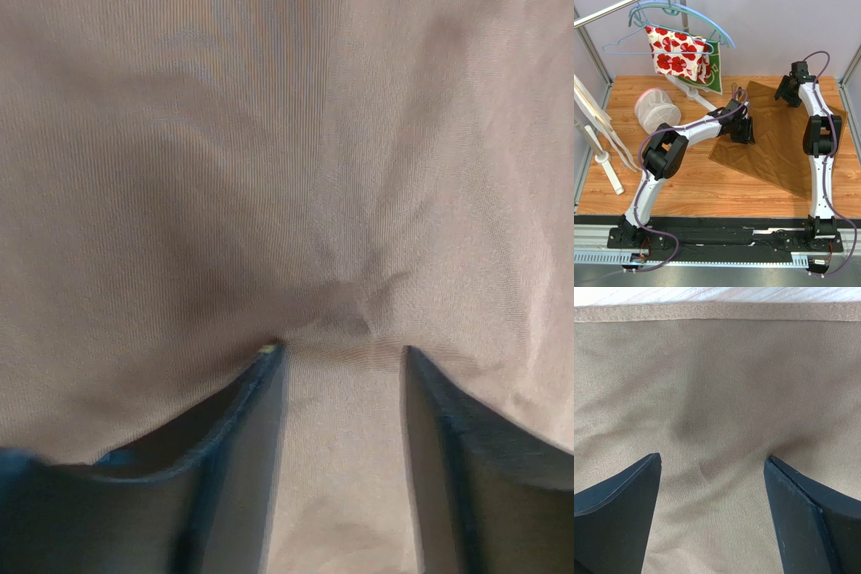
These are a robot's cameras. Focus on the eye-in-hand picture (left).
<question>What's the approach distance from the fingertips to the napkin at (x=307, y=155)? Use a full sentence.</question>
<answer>Looking down the gripper's axis, the fingertips are behind the napkin at (x=307, y=155) by 1.4 inches.</answer>
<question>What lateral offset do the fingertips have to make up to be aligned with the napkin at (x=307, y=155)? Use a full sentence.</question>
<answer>For the fingers to line up with the napkin at (x=307, y=155), the hand should shift 0.4 inches to the left.</answer>
